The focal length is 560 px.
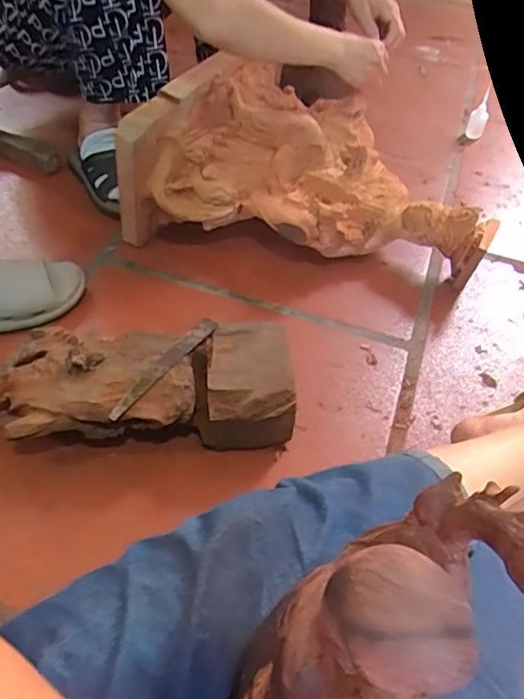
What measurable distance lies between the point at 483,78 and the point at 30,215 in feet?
3.64

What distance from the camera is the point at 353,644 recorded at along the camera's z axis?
0.640 ft

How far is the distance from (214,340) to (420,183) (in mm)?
616

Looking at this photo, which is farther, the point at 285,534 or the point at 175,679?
the point at 285,534

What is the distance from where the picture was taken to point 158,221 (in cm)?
91.9

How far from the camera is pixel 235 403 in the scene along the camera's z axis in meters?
0.63

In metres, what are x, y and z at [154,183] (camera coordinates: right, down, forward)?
(-0.158, -0.244, 0.826)

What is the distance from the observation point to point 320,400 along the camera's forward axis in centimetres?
74.2

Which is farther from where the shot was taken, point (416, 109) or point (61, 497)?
point (416, 109)

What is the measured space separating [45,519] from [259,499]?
34.1cm

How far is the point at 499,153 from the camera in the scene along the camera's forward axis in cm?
112.7

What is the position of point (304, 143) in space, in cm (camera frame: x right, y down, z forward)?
(6.5, -31.5, 86.0)

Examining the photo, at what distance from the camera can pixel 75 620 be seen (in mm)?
360

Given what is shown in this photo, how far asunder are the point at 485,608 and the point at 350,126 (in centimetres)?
75.4

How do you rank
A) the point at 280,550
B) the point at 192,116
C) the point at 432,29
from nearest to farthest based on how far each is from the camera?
the point at 280,550 → the point at 192,116 → the point at 432,29

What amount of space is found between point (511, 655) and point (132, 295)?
0.68m

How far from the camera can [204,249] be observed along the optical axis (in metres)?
0.92

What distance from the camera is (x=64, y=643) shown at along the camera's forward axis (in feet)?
1.15

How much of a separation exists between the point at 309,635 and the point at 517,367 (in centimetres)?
66.7

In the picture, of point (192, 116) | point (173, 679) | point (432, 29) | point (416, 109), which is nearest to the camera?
point (173, 679)

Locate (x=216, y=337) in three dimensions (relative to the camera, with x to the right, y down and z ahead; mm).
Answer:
(-55, -14, 682)

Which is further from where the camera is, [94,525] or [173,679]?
[94,525]

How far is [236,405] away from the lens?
2.077ft
